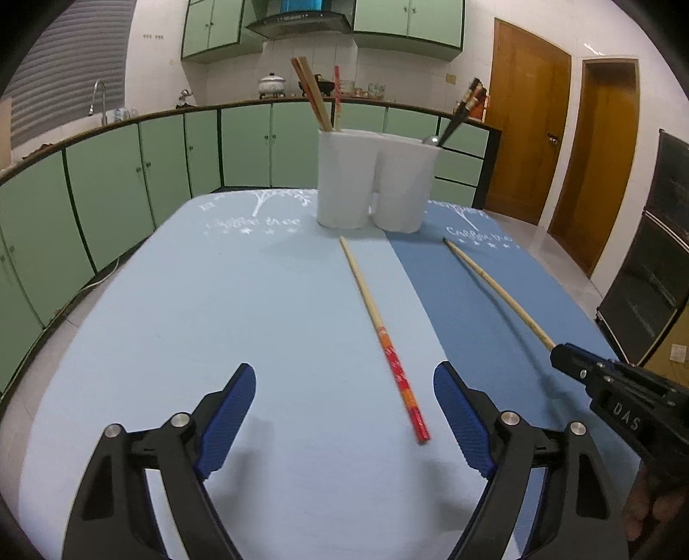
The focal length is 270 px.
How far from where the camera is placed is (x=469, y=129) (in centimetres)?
142.1

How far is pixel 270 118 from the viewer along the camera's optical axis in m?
1.593

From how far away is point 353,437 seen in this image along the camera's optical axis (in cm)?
13.0

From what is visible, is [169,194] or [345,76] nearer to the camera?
[169,194]

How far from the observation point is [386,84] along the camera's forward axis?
171.8 centimetres

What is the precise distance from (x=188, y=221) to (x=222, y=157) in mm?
1982

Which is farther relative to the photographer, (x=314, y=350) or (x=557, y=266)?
(x=557, y=266)

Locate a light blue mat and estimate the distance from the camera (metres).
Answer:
(215, 302), 0.205 metres

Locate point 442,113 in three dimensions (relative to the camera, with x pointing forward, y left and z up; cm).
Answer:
(139.8, -66.7, 121.7)

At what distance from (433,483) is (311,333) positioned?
0.130 metres

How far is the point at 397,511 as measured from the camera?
9.6cm

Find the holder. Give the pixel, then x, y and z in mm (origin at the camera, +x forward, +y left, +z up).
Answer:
[375,181], at (301, -37, 136)

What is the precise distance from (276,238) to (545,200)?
9.575ft

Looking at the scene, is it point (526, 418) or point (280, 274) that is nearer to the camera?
point (526, 418)

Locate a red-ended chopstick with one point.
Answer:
[382,333]

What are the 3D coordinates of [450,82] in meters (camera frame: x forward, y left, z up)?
(1.593, -0.908, 1.808)

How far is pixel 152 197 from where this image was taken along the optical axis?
119.0 cm

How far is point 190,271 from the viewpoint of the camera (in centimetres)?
23.6

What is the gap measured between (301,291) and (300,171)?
6.183 ft

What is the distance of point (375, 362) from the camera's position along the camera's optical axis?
0.173m
